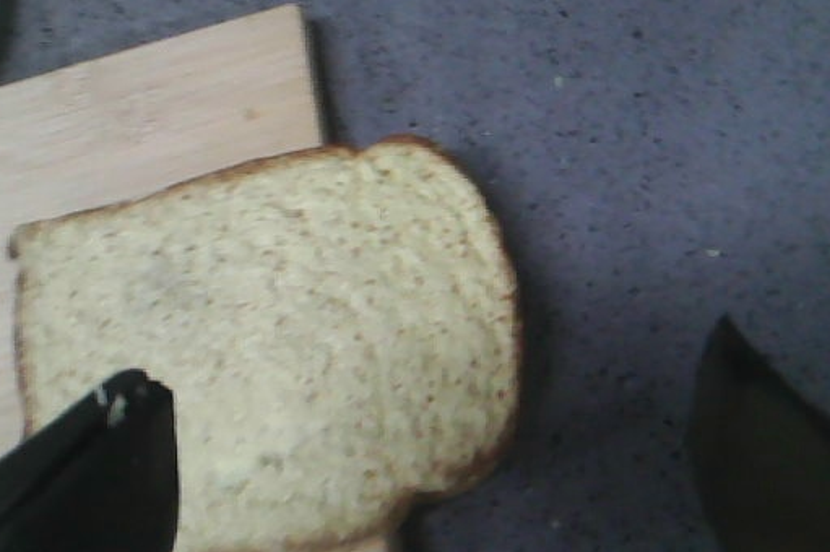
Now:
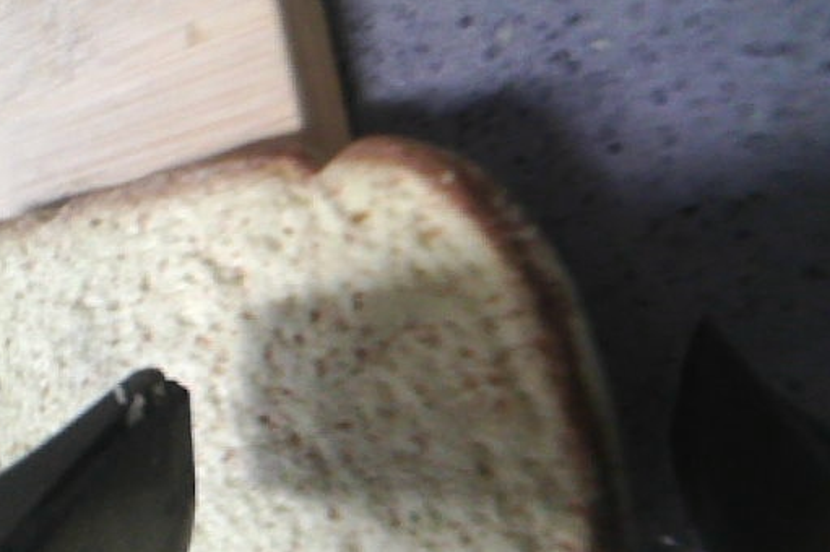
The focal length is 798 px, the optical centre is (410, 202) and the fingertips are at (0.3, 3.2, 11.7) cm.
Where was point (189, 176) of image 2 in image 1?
[273, 160]
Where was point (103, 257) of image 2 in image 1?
[190, 216]
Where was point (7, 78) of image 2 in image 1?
[71, 146]
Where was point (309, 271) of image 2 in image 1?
[352, 202]
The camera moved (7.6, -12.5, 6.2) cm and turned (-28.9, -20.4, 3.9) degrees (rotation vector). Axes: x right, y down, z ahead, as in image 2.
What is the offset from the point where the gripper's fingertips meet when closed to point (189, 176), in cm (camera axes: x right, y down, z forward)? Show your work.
Match in image 1: (273, 160)
Lens distortion: small
Corrected for the turn = (273, 160) rotated by (28.9, 20.4, -3.9) degrees = (549, -299)
Shift in y = -299 - 176 = -475 px
Pixels from centre = -299 - 202 = -501 px
Depth = (focal length * move down - pixels from centre * move ahead) / shift = (798 * (-12.5) - (-501) * 6.2) / (-475) = (-9975 - (-3106.2)) / (-475) = -6868.8 / (-475) = 14.5 cm
Right of the camera = (x - centre x) * depth / focal length = (189 - 410) * 14.5 / 798 = -4.0 cm
Down from the camera = (y - centre y) * depth / focal length = (176 - 202) * 14.5 / 798 = -0.5 cm
From the fingertips = (right, down, depth) - fingertips = (-4.0, -0.5, 14.5) - (0.3, 3.2, 11.7) = (-4.3, -3.7, 2.8) cm
If I closed now, would that point be between the fingertips? no
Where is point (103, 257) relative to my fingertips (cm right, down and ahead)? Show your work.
Match in image 1: (190, 216)
Lens distortion: small
Corrected for the turn = (190, 216) rotated by (28.9, 20.4, -3.9) degrees = (463, -210)
Shift in y = -210 - 257 = -467 px
Pixels from centre = -210 - 202 = -412 px
Depth = (focal length * move down - pixels from centre * move ahead) / shift = (798 * (-12.5) - (-412) * 6.2) / (-467) = (-9975 - (-2554.4)) / (-467) = -7420.6 / (-467) = 15.9 cm
Right of the camera = (x - centre x) * depth / focal length = (103 - 410) * 15.9 / 798 = -6.1 cm
Down from the camera = (y - centre y) * depth / focal length = (257 - 202) * 15.9 / 798 = 1.1 cm
From the fingertips = (right, down, depth) - fingertips = (-6.1, 1.1, 15.9) - (0.3, 3.2, 11.7) = (-6.4, -2.1, 4.2) cm
If I closed now, would that point be between the fingertips? no
